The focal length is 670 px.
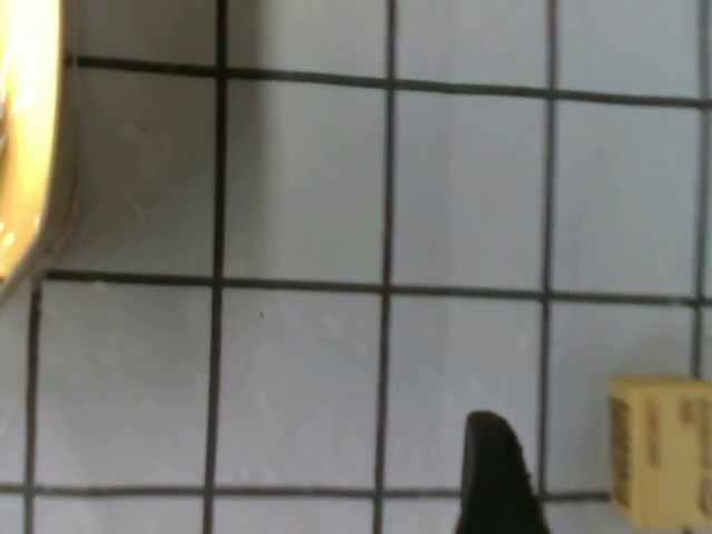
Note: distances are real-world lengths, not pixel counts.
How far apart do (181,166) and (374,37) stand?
5.2 centimetres

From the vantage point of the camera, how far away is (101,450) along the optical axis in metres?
0.15

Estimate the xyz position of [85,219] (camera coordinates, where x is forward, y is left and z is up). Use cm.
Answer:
(14.8, 5.9, 1.3)

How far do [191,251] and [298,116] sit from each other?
0.04 m

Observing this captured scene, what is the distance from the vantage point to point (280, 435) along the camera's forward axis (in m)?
0.16

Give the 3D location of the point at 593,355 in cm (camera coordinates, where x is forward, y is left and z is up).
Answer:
(16.1, -5.7, -1.8)

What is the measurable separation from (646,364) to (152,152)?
124mm

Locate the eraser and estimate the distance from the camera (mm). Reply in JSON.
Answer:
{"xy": [661, 461], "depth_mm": 155}

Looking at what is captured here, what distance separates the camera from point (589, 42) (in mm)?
157

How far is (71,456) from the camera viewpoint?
15.0 cm

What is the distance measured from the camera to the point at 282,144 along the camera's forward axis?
0.512ft

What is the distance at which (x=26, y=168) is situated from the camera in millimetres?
111

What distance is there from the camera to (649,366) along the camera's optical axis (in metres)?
0.16

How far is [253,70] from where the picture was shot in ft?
0.49

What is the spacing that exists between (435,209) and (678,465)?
3.18 inches
